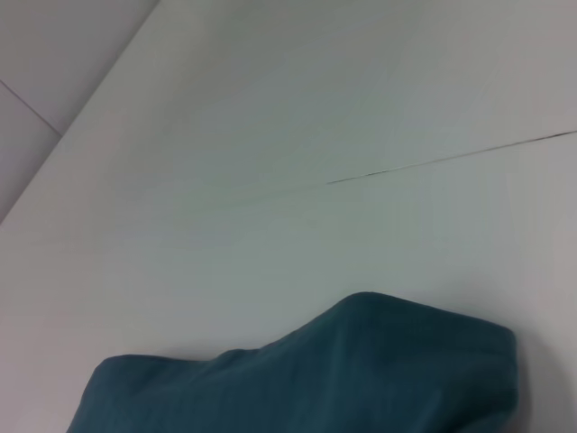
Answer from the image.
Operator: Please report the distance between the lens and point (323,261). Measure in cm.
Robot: 35.1 cm.
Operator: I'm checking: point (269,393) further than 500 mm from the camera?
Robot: No.
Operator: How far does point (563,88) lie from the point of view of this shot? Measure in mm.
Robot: 331 mm.
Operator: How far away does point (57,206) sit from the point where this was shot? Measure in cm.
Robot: 67.8 cm.
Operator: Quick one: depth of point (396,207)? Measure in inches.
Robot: 13.6 in.
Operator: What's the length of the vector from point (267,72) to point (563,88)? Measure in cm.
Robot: 32.4 cm.
